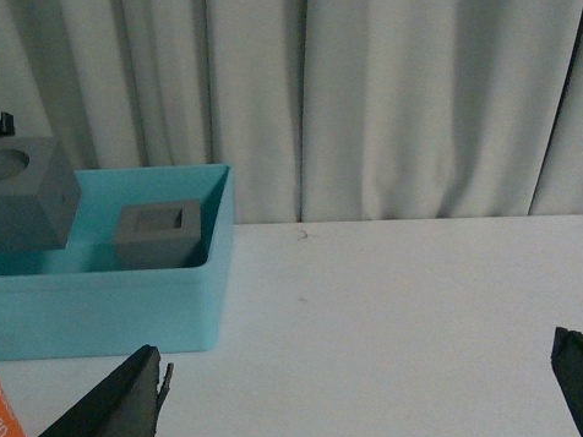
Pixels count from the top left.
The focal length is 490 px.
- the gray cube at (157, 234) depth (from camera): 50 cm.
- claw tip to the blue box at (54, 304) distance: 39 cm.
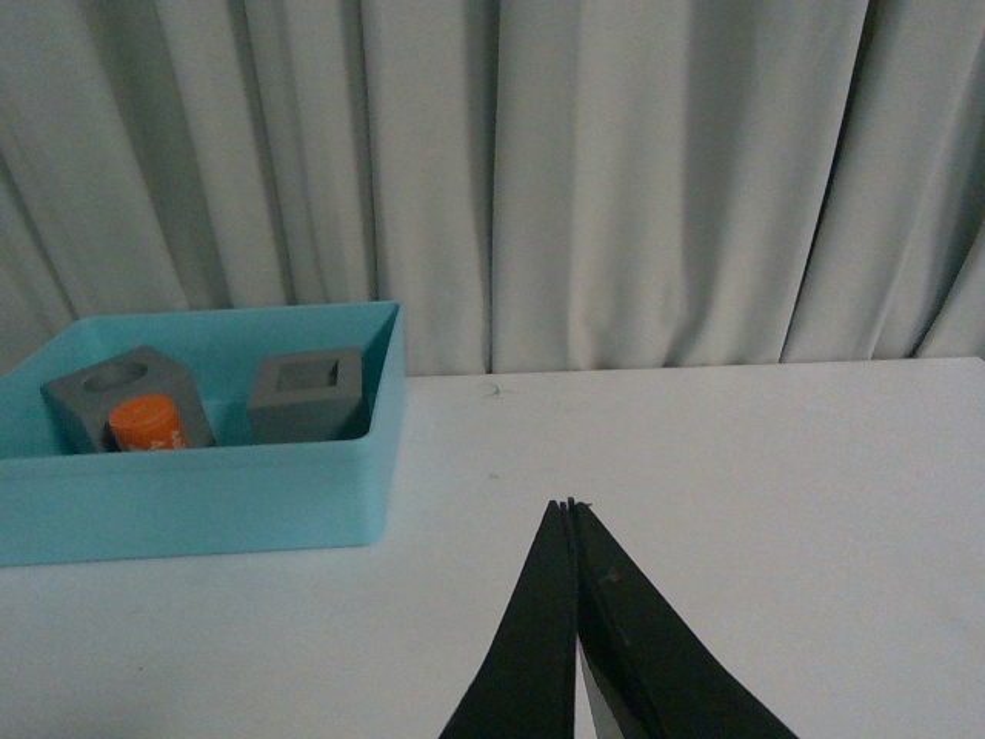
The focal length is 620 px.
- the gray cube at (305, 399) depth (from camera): 49 cm.
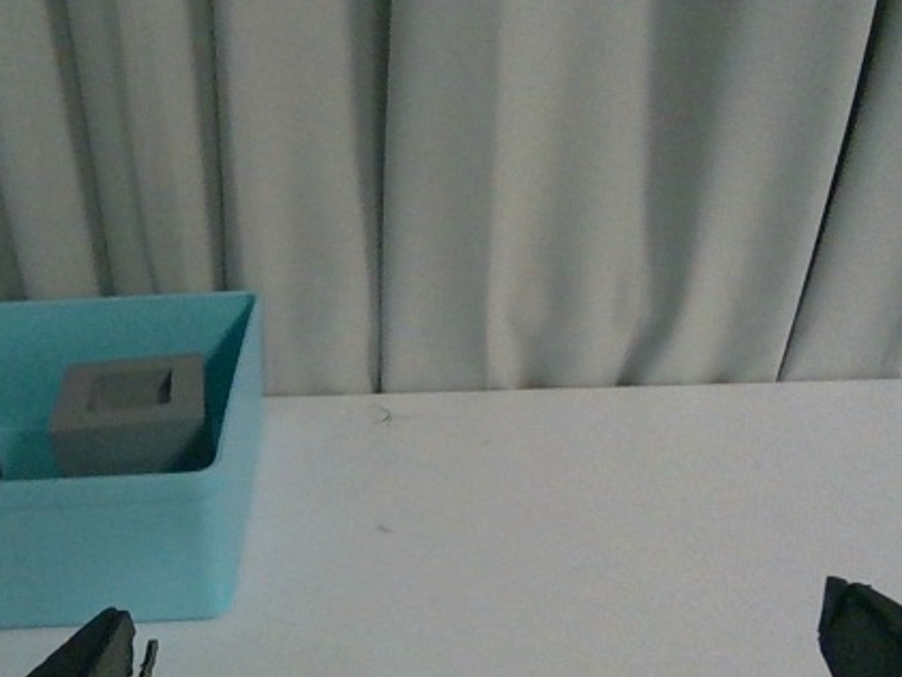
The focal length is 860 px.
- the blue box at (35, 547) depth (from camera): 43 cm.
